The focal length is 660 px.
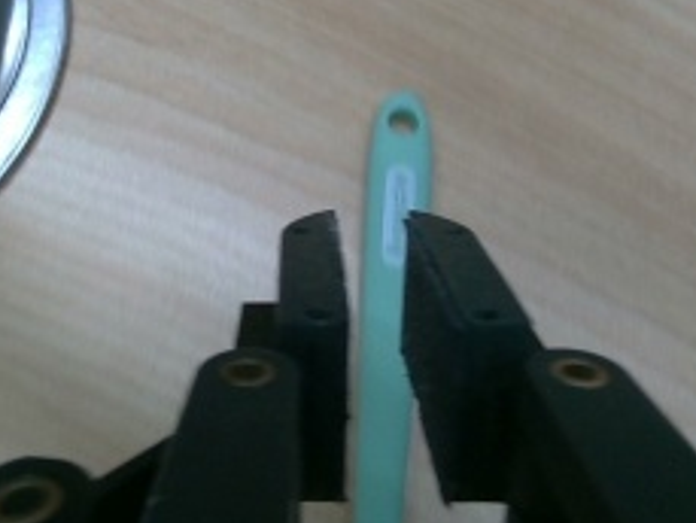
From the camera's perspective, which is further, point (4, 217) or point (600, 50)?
point (600, 50)

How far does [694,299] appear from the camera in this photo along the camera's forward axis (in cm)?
16.1

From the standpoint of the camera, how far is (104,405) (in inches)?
5.70

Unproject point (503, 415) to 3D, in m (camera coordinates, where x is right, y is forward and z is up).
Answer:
(0.018, 0.077, -0.017)

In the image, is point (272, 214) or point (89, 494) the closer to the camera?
point (89, 494)

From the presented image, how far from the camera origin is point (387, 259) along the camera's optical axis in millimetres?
153

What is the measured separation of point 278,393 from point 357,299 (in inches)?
3.34

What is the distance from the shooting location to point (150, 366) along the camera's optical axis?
148mm

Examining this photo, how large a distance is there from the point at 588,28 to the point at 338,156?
0.253 ft

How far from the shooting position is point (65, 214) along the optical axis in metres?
0.154

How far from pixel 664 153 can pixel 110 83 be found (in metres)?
0.141

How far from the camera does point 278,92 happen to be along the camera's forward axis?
0.544 ft

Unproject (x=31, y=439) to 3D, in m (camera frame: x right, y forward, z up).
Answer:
(-0.069, 0.142, -0.039)

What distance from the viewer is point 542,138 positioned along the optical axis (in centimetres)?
16.8

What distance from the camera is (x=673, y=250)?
163 mm

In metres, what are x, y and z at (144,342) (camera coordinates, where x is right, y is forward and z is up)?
(-0.046, 0.149, -0.018)

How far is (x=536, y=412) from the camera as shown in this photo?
0.224 ft

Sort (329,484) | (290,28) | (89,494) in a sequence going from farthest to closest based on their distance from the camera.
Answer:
(290,28), (329,484), (89,494)

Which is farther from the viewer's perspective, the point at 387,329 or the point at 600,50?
the point at 600,50

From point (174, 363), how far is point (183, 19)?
89 mm

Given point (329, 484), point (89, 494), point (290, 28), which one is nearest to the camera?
point (89, 494)

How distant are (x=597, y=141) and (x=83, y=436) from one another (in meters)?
0.141

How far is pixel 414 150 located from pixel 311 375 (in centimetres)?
9.5
